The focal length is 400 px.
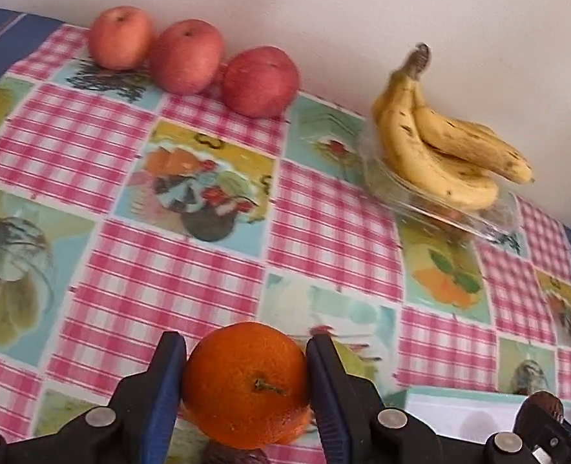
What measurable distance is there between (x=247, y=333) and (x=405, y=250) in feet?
0.937

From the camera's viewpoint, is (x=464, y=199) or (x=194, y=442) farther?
(x=464, y=199)

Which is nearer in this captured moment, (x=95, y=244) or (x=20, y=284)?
(x=20, y=284)

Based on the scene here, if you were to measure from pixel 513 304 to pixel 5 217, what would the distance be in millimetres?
490

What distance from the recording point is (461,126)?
1.183 ft

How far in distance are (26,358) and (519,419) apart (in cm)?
31.7

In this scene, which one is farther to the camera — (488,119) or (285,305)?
(488,119)

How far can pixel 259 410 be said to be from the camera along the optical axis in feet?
0.321

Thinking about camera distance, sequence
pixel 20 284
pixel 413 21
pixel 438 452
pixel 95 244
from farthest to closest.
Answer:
pixel 413 21 → pixel 95 244 → pixel 20 284 → pixel 438 452

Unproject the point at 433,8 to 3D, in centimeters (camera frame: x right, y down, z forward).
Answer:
(16.8, -24.3, 36.4)

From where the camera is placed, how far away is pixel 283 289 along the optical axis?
0.292m

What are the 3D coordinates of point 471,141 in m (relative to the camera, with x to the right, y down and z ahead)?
(0.190, -0.091, 0.363)

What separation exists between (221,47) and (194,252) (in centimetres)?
21.1

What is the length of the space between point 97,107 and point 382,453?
0.351 meters

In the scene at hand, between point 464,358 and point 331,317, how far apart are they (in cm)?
14.1

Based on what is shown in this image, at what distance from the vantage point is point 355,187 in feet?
1.300

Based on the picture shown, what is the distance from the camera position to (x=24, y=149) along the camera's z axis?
267 millimetres

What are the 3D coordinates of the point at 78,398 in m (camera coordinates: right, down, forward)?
(-0.121, 0.100, 0.197)

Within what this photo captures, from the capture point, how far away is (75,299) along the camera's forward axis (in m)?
0.229

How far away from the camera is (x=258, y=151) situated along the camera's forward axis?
0.370 metres

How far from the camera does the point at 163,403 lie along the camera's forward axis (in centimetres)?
8.1

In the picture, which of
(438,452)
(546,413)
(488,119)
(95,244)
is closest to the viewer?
(438,452)

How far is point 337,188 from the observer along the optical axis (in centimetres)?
38.2
